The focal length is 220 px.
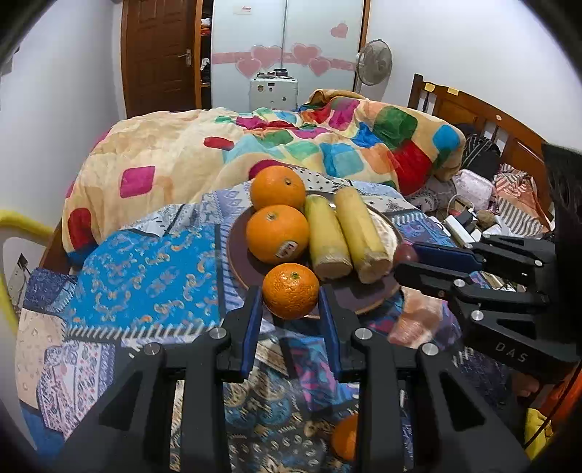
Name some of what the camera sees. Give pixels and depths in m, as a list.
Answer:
- mandarin (291, 289): 0.113 m

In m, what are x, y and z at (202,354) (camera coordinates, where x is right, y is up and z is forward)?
(-0.031, -0.042, 0.065)

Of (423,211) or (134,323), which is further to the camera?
(423,211)

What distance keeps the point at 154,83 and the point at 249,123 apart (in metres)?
1.97

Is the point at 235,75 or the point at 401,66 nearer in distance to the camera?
the point at 401,66

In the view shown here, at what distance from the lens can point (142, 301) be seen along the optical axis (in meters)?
0.18

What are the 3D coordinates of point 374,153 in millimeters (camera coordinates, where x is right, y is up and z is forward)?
(231, 229, 572)

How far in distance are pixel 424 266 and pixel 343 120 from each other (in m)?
0.82

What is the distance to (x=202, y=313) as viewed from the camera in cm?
18.3

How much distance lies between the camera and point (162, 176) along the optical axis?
41.5 centimetres

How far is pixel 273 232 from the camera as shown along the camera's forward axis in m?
0.20

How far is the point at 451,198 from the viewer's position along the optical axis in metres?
0.59

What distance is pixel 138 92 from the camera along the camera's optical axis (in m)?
1.64

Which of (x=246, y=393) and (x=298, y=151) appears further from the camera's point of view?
(x=298, y=151)

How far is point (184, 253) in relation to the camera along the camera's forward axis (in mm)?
231

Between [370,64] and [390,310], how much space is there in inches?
70.59

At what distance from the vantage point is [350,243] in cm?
20.1

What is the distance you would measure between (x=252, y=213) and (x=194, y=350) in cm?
21.4
